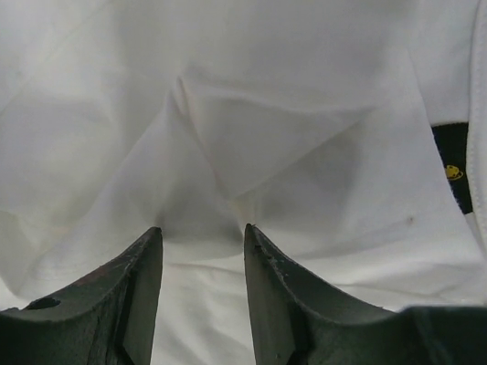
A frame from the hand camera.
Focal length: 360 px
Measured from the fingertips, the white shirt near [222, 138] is 1.6 inches away.
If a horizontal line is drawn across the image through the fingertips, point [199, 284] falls below it.
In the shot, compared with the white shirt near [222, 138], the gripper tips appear lower.
